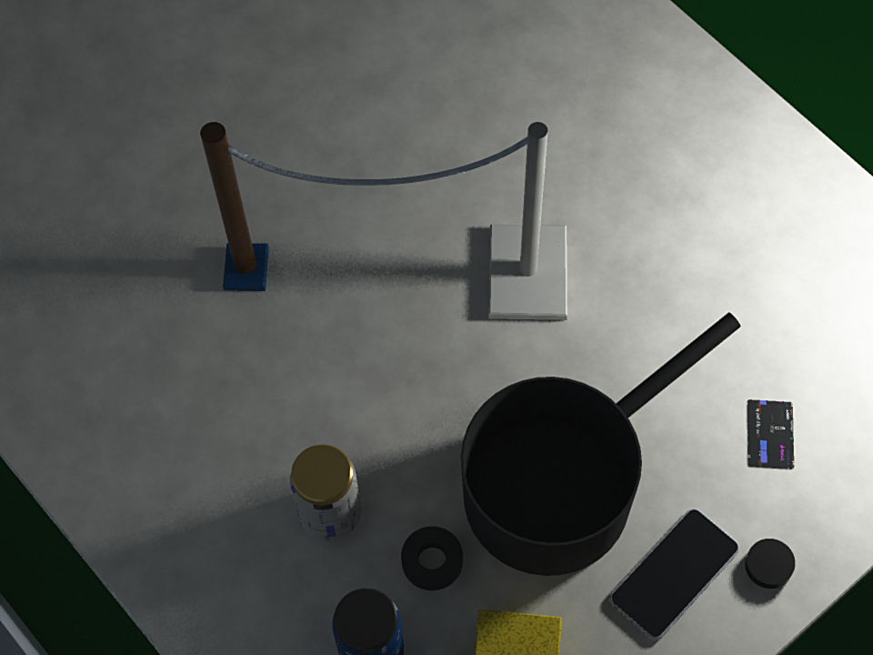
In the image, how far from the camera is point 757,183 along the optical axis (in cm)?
216.5

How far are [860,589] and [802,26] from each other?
107.9cm

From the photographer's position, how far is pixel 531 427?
2.018m

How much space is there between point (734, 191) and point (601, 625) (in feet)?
1.950

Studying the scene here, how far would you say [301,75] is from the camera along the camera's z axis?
224.8 centimetres

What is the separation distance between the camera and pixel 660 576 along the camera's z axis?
1.931 metres

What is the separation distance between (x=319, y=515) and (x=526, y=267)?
1.362ft

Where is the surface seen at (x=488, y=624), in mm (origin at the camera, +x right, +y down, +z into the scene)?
(58, 328, 1884)

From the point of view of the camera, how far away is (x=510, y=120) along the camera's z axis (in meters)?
2.212

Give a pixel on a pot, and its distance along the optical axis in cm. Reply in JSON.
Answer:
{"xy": [561, 465], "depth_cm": 199.7}

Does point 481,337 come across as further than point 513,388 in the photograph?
Yes

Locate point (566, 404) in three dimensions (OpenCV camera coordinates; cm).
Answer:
(15.0, 8.9, 197.7)

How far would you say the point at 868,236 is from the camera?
6.982 ft

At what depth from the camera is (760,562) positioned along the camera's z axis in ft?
6.326

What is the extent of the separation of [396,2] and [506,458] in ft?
2.219

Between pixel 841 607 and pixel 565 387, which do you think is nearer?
pixel 565 387

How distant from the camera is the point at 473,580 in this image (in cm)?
194.1

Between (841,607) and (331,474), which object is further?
(841,607)
